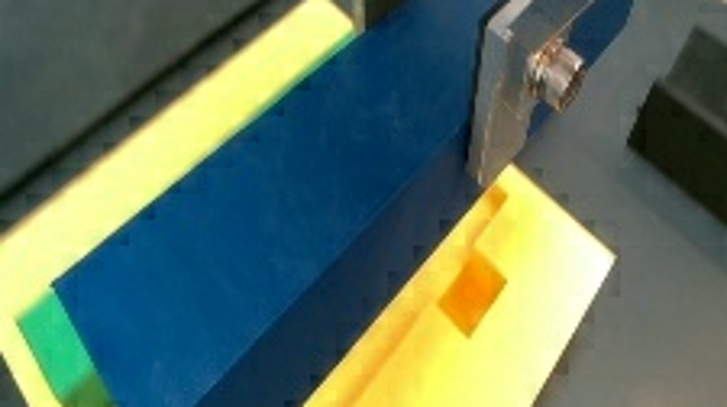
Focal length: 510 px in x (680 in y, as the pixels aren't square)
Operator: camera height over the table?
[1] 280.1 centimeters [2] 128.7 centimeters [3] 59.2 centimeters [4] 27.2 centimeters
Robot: [4]
